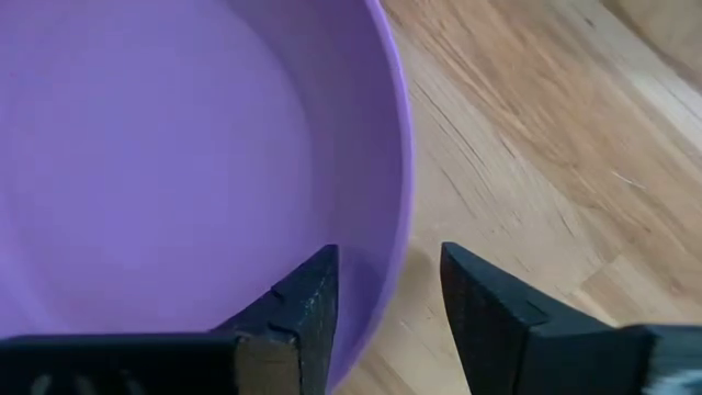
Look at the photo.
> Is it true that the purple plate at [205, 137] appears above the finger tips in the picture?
yes
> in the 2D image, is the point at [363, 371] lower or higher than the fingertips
lower
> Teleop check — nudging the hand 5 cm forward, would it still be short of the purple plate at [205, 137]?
no
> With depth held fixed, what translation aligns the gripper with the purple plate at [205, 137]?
left 6.6 cm, up 3.1 cm
